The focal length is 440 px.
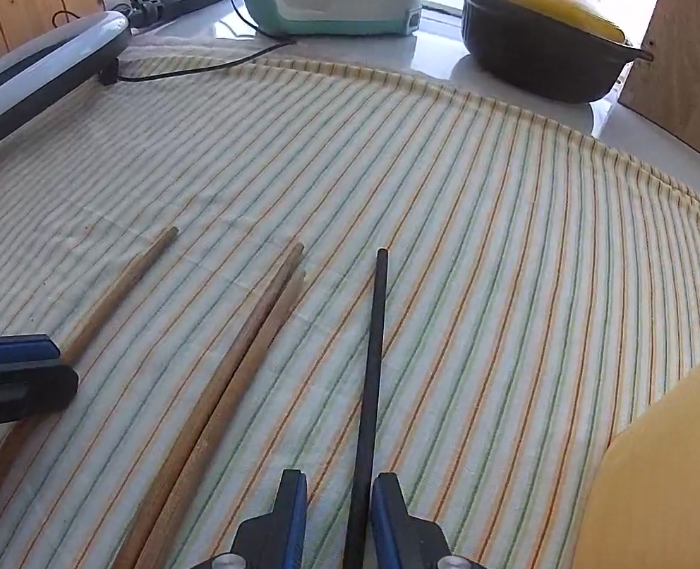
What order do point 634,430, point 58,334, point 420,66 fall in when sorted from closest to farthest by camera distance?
point 634,430 < point 58,334 < point 420,66

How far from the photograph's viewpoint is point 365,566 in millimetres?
106

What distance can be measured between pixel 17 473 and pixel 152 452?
0.186 feet

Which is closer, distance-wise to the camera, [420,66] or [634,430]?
[634,430]

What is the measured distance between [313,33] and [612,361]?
0.363 metres

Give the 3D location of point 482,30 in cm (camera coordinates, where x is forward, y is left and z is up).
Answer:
(32.2, -11.4, 22.7)

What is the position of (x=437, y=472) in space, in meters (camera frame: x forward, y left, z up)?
(0.127, -0.029, -0.059)

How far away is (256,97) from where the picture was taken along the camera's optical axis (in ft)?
0.865

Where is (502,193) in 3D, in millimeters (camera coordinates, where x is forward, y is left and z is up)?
(219, -80, 50)

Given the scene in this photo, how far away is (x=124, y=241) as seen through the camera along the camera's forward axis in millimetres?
179

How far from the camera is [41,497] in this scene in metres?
0.107

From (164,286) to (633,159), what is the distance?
1.048ft

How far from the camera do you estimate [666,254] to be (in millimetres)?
211

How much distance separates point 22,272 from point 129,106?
15.3 cm

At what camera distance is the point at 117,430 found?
0.412 feet

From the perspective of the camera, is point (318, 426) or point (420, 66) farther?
point (420, 66)

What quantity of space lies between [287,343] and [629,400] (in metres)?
0.141

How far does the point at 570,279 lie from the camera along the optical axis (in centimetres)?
18.6

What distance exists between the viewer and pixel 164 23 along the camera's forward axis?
1.337 ft

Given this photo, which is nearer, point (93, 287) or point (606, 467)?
point (606, 467)

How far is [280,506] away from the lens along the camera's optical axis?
0.307 feet

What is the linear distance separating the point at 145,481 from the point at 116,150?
0.637 feet

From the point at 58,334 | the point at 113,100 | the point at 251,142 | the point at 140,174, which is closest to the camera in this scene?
the point at 58,334
